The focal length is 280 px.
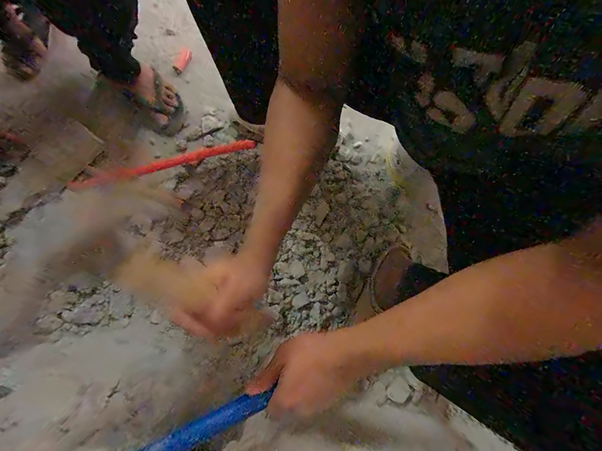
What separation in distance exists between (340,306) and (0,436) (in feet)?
1.709

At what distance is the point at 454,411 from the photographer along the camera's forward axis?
0.592 meters

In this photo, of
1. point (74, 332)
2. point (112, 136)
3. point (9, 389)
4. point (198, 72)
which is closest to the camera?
point (9, 389)

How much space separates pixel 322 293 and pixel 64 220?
601 millimetres

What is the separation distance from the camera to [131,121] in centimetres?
71.6

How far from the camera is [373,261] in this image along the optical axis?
646 mm

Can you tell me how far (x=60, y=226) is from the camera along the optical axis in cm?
63.2

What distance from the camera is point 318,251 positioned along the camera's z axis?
2.119 ft

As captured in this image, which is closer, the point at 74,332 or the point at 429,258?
the point at 74,332

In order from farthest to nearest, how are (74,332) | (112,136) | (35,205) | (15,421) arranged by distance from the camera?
(112,136) > (35,205) > (74,332) > (15,421)

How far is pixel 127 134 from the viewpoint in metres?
0.713

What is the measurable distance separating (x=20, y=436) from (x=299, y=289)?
1.457 ft

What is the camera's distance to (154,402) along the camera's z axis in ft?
1.691

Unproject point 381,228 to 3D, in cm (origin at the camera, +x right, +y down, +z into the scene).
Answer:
(19.1, 0.7, 67.2)

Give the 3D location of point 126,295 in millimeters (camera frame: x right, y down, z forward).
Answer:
(-375, 150, 610)

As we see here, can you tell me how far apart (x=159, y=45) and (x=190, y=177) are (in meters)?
0.386

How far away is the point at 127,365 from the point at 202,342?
14.4cm

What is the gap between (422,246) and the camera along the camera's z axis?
2.276 feet

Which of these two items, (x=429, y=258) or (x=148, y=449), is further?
(x=429, y=258)

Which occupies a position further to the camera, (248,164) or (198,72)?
(198,72)

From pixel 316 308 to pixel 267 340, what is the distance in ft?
0.409

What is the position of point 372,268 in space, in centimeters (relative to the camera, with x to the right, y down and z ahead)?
(16.1, 9.7, 64.2)

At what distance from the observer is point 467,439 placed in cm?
52.4
